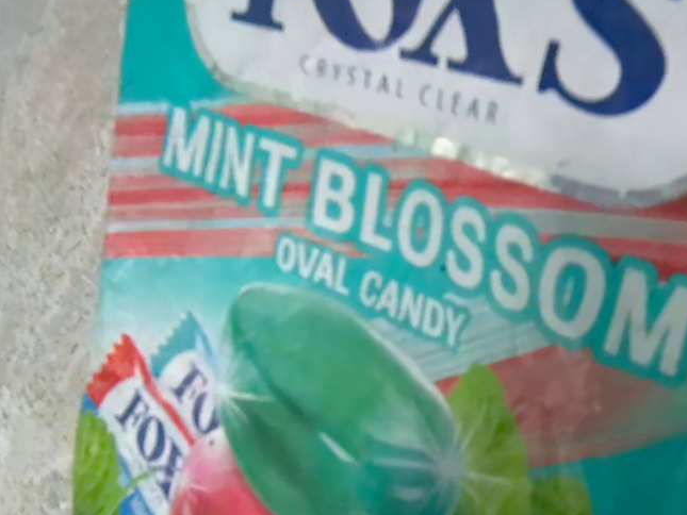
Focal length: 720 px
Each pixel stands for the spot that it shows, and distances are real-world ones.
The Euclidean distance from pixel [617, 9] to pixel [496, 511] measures 0.056 m.
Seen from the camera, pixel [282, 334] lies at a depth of 0.103 m.
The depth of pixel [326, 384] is 0.098 m.
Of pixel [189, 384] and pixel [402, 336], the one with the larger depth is pixel [189, 384].
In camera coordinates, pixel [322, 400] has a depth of 0.098 m.
